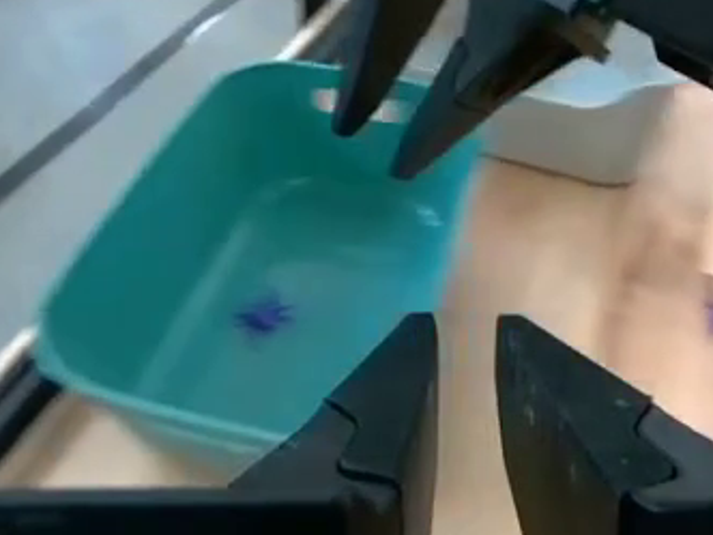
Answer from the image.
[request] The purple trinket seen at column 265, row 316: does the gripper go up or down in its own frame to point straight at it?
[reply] down
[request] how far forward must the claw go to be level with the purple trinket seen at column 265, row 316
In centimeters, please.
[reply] ~21.7 cm
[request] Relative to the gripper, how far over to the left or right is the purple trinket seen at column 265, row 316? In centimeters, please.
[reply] 8.2 cm to the left
